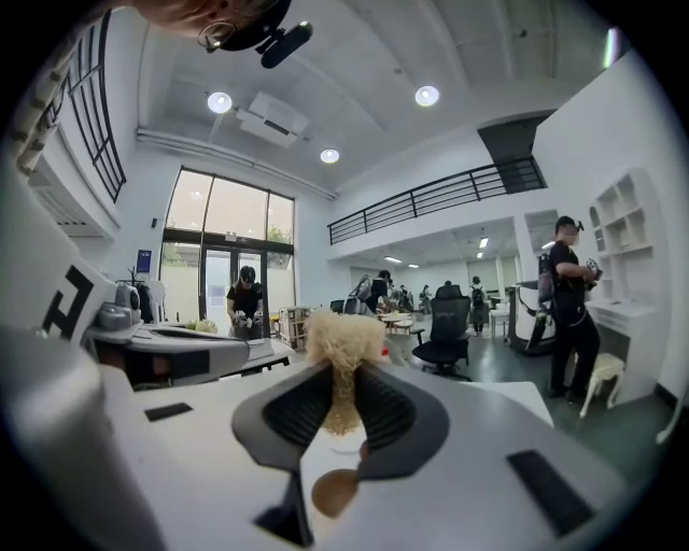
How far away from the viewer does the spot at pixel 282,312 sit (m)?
Depth: 3.253 meters.

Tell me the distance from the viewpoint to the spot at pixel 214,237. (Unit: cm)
About 320.1 centimeters from the camera.

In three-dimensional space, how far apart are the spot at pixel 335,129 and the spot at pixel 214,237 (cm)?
The distance is about 431.5 centimeters.

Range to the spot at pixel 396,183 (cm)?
The spot at pixel 396,183 sits about 402.4 centimeters away.

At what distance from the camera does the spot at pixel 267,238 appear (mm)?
4233 millimeters or so.

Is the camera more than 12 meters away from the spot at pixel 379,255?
no

